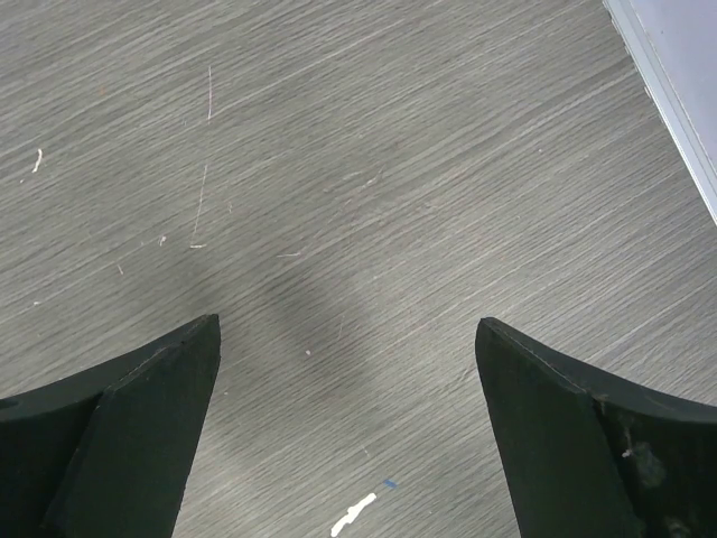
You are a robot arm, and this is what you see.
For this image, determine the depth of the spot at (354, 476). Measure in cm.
Its depth is about 23.9 centimeters.

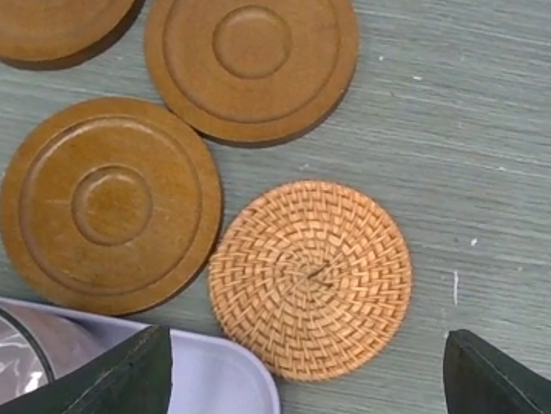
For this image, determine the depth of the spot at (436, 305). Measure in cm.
Its depth is about 29.2 centimeters.

